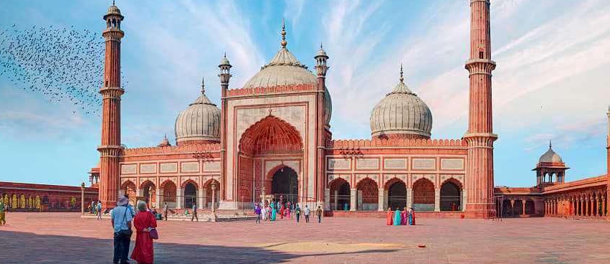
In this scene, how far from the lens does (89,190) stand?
165 feet

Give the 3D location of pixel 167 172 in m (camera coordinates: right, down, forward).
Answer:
(-9.43, 2.77, 42.39)

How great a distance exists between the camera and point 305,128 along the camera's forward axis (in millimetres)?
38031

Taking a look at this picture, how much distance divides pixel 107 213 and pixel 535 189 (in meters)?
30.1

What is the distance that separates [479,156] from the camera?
35.0 metres

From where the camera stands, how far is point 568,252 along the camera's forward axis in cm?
1154

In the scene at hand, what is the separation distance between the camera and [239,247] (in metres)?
12.5

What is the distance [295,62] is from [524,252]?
3520 centimetres

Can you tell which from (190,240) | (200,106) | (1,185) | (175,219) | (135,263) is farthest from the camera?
(200,106)

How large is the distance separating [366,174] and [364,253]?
26115 mm

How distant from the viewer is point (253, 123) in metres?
39.3

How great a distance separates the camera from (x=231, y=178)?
39102 mm

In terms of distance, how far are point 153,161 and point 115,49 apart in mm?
8265

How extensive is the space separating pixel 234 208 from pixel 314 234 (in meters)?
22.0

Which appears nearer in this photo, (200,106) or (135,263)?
(135,263)

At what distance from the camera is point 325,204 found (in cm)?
3687

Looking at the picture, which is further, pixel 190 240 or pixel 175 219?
pixel 175 219

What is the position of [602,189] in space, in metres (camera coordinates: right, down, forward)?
(16.43, 3.15, 34.13)

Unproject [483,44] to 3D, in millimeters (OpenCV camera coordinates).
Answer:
(10378, -5106, 35951)

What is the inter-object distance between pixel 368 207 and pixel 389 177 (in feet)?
11.3

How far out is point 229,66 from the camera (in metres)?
40.8

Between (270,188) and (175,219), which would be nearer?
(175,219)

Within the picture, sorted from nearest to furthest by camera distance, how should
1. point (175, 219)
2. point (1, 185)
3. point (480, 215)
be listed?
1. point (175, 219)
2. point (480, 215)
3. point (1, 185)
